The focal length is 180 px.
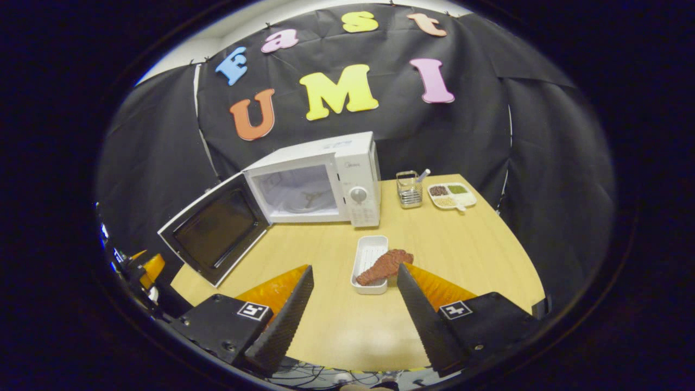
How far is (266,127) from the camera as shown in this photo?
79.1 cm

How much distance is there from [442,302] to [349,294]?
284mm

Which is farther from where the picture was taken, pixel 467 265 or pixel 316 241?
pixel 316 241

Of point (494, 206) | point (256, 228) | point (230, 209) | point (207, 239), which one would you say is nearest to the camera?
point (207, 239)

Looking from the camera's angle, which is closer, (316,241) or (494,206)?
(316,241)

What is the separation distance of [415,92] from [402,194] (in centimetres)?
56.7

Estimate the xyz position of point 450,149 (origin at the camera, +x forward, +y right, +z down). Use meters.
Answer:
(0.732, 0.498, -0.289)

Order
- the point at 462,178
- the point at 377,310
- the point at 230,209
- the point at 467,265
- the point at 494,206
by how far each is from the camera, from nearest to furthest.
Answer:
the point at 377,310 < the point at 467,265 < the point at 230,209 < the point at 462,178 < the point at 494,206

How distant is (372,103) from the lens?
69.8 cm

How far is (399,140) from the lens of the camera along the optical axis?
764mm

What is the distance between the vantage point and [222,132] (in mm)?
774

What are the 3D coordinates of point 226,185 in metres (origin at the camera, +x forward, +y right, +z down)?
(0.407, -0.362, -0.046)

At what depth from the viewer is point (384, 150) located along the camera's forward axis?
0.800 m

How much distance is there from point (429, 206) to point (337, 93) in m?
0.707

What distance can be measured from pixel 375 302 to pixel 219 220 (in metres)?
0.467

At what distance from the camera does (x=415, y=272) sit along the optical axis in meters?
0.122

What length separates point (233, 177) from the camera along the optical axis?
1.424 ft

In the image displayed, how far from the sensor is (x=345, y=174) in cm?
40.7

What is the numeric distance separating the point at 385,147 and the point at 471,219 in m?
0.542

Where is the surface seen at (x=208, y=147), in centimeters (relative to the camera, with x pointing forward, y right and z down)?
(79.5, -93.1, -39.0)

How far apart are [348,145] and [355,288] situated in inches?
15.87

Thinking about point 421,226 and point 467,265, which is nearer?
point 467,265

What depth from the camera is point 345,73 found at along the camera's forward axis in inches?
24.79
